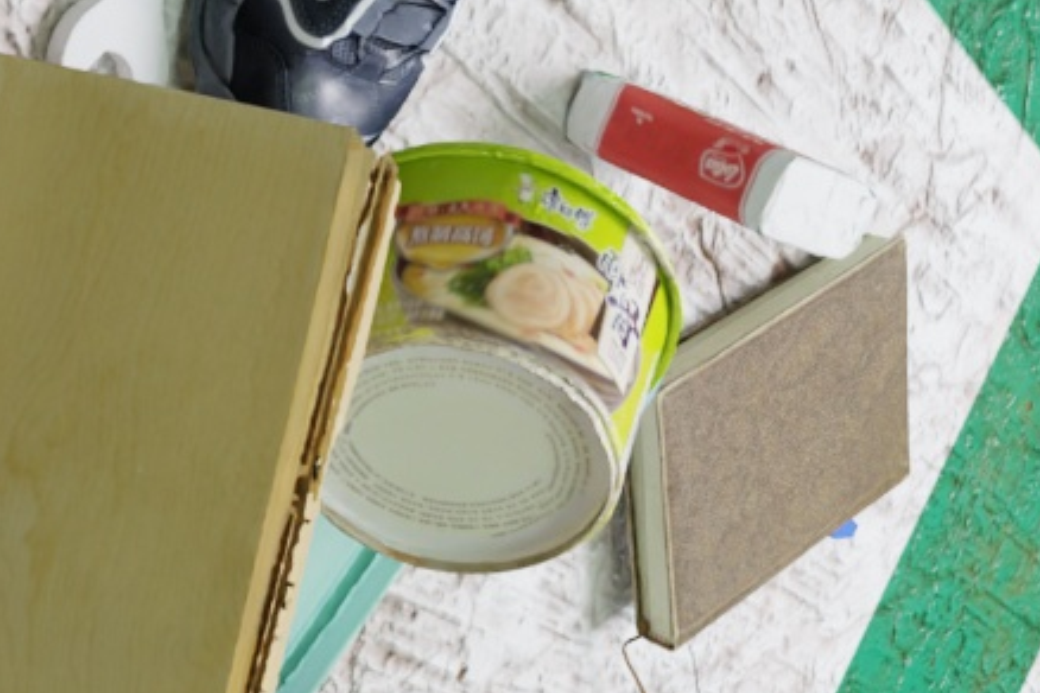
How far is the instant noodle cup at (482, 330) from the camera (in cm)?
77.7
